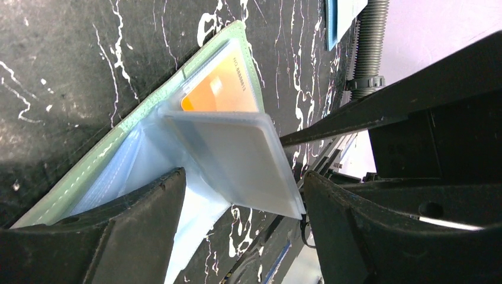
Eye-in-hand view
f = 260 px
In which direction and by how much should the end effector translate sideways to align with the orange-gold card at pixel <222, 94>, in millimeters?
left by 12 mm
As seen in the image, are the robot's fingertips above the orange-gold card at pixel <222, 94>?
no
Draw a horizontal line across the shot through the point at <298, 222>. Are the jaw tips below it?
no
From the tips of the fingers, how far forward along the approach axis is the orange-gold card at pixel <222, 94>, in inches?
about 1.6 in
